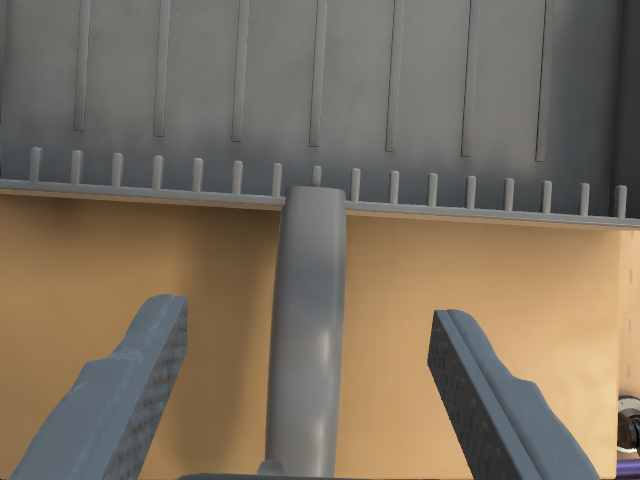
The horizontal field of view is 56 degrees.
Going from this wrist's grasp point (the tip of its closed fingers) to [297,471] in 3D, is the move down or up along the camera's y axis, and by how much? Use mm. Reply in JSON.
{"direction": "down", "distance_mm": 45}

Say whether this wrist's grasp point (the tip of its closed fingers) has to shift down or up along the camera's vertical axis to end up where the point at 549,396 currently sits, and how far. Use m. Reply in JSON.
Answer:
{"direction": "down", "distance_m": 0.039}

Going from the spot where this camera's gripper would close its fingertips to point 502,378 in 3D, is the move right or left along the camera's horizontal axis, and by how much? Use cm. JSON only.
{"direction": "right", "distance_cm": 4.2}

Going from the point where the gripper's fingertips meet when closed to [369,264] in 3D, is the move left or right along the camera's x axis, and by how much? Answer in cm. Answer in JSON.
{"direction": "right", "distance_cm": 2.3}

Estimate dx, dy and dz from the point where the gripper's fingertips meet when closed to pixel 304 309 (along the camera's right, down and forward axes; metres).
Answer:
(-0.002, -0.004, 0.017)

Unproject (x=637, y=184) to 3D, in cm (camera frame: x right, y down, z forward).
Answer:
(11.7, -2.0, 22.2)

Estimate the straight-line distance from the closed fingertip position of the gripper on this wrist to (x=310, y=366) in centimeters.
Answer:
2.2

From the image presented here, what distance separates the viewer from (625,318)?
3.305 ft

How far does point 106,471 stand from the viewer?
0.095 meters

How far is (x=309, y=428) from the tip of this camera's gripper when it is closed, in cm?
3.5

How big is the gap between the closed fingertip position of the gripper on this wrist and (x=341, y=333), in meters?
0.024

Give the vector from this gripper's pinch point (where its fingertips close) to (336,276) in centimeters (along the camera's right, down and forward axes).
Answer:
(0.8, -1.4, 2.0)

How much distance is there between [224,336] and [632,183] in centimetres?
16.6

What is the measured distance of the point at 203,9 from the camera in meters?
0.232

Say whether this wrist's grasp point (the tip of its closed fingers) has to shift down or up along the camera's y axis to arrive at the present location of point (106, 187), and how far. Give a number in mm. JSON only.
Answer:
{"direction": "up", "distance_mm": 41}

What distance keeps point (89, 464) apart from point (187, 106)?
0.163 meters

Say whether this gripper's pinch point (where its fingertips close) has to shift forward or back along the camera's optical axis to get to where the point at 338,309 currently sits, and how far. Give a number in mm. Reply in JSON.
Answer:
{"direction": "forward", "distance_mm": 20}

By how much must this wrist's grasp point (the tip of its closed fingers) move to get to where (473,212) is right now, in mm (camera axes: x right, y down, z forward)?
(52, -34, 26)

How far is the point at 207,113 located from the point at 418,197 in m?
0.089

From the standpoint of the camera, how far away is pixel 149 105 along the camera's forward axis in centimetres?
23.2
